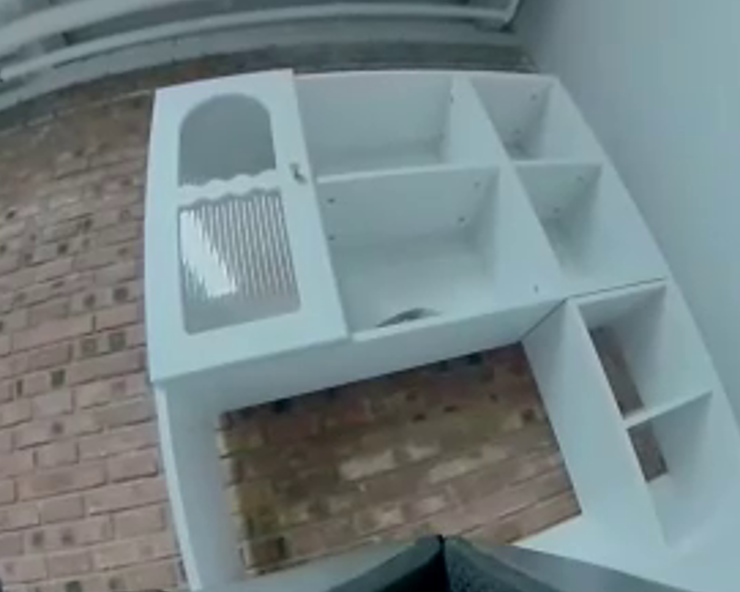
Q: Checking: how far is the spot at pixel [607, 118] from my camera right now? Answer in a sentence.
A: The spot at pixel [607, 118] appears at a camera distance of 45.5 inches.
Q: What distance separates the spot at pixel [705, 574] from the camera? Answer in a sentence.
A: The depth at the spot at pixel [705, 574] is 15.2 inches.
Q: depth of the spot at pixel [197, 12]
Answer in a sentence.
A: By my estimate, the spot at pixel [197, 12] is 49.9 inches from the camera.
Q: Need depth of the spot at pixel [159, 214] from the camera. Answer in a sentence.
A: The spot at pixel [159, 214] appears at a camera distance of 28.0 inches.
